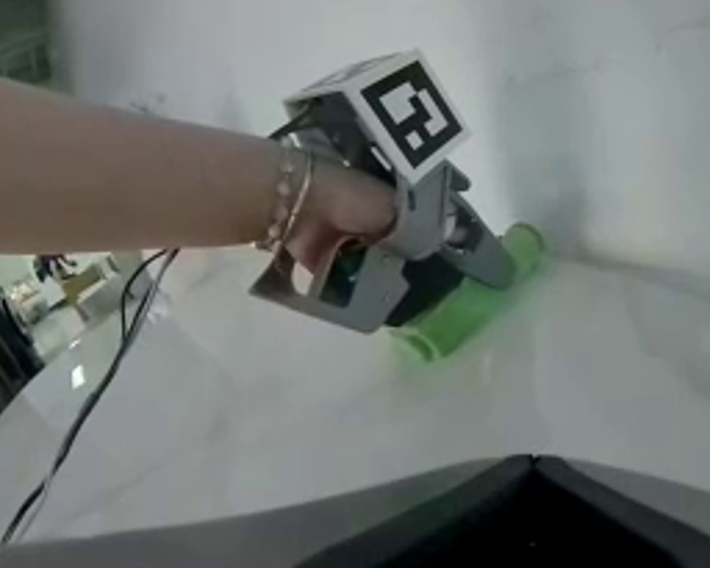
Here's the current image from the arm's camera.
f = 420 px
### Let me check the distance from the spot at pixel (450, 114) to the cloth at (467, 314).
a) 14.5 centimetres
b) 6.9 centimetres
a

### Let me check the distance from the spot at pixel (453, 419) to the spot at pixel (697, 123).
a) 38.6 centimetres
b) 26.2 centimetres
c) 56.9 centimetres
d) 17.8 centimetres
b

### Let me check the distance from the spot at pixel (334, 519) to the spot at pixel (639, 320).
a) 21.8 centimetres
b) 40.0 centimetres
a

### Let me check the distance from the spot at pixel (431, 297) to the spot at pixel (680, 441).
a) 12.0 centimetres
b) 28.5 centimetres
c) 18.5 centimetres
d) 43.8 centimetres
c

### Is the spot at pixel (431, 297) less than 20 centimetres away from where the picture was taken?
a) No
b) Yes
a

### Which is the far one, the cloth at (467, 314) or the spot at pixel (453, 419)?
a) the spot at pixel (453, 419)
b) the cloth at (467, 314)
b

